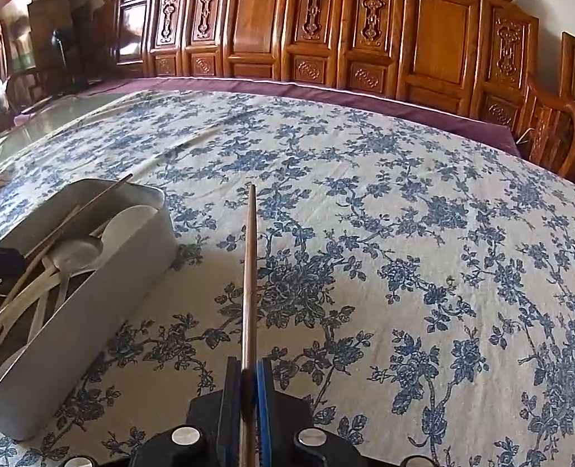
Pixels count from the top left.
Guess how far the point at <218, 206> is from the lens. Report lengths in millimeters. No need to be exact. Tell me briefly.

Close to 328 mm.

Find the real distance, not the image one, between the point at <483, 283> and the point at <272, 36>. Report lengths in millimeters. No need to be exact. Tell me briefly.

Just about 1253 mm.

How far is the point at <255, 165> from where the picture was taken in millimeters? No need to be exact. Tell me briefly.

396 mm from the camera.

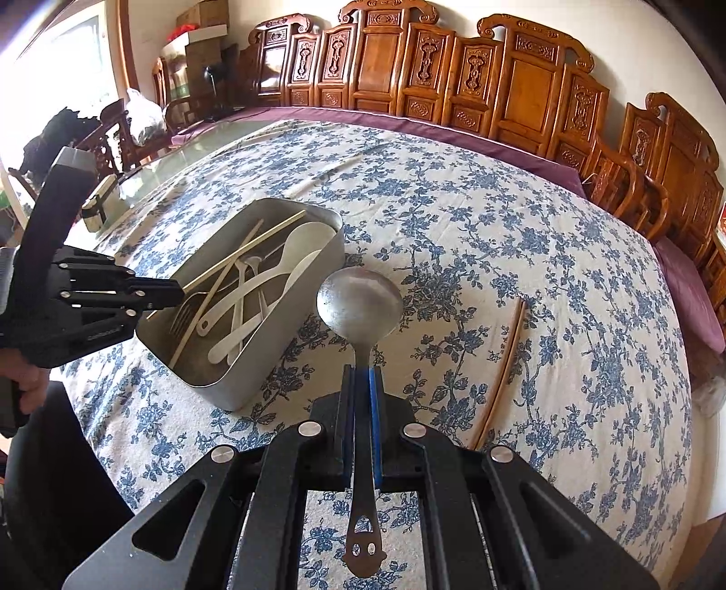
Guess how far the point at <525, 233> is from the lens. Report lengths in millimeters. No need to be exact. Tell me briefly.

Close to 342 mm.

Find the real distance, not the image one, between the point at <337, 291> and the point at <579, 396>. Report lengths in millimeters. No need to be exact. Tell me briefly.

Just about 245 mm.

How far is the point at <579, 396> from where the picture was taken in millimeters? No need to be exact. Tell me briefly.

197 mm from the camera.

